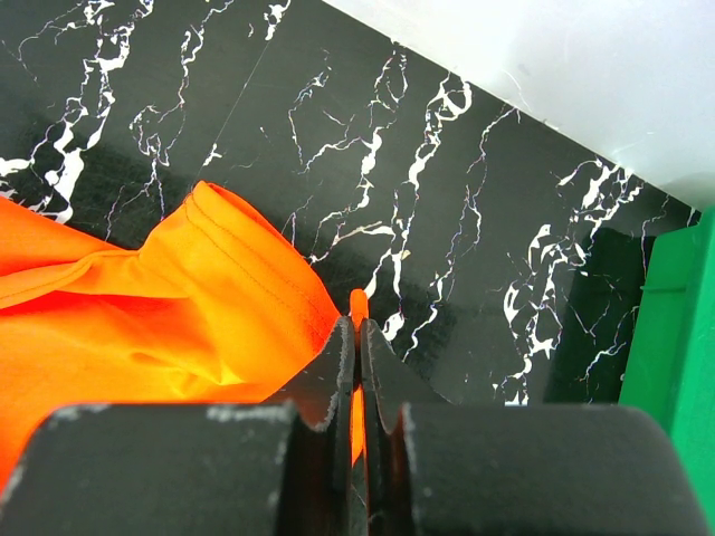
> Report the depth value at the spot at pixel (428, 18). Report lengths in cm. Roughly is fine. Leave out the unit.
27
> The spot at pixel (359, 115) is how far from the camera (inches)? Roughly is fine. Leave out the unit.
12
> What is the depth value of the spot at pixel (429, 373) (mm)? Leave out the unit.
295
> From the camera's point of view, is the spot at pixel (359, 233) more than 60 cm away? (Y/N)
N
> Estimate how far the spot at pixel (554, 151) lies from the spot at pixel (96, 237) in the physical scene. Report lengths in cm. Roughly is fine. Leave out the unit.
32
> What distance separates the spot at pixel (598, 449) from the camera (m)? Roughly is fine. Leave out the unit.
0.03
